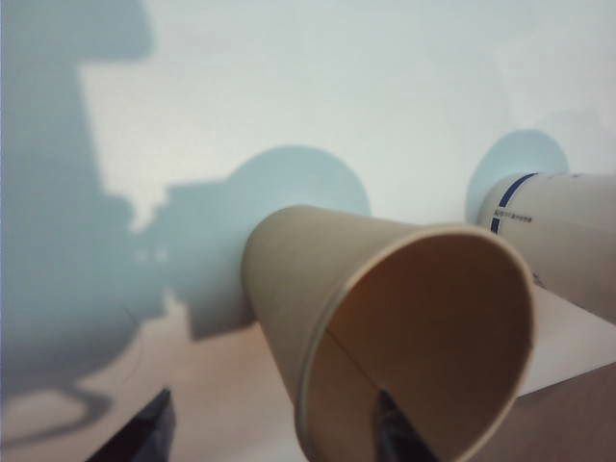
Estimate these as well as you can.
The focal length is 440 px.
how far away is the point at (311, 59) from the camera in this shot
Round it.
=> I'd say 18cm.
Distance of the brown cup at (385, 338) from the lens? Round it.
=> I'd say 17cm.
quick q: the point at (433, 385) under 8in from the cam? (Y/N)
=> Y
